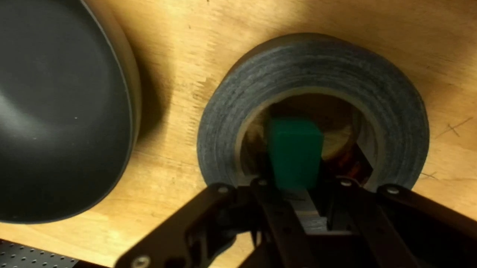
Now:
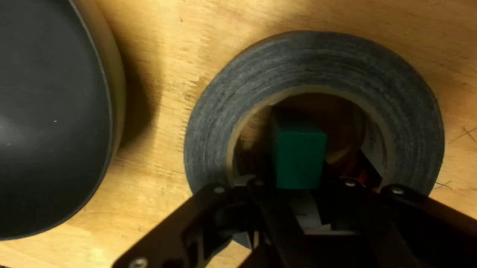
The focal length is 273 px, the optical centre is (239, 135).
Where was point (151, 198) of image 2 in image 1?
[163, 186]
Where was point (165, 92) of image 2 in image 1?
[175, 92]
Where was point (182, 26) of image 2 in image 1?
[190, 32]
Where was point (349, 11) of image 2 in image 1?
[343, 18]
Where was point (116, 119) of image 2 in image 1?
[135, 120]
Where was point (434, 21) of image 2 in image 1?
[421, 28]
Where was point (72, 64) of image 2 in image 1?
[90, 66]
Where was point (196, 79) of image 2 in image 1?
[203, 79]
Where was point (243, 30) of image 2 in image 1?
[246, 36]
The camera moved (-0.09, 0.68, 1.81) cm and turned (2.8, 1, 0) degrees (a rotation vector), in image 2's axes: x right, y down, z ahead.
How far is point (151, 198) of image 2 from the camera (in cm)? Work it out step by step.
Same point in image 1: (163, 186)
Lens distortion: small
With the camera's turn undone = (163, 186) rotated by (-2.8, -1, 0) degrees = (157, 200)
Parallax in x = 157 − 151 = 6 px, too small to triangulate
Depth ≈ 21.5 cm
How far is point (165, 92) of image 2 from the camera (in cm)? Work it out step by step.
Same point in image 1: (175, 92)
Lens distortion: small
With the camera's turn undone = (175, 92) rotated by (-2.8, -1, 0) degrees = (170, 105)
Parallax in y = 105 − 92 = 13 px
Pixels from centre = 105 − 135 = -30 px
Depth = (focal length × move down − pixels from centre × move ahead) / parallax = (273 × 0.68 − (-30) × 1.81) / 13 = (185.64 − (-54.3)) / 13 = 239.94 / 13 = 18.5 cm
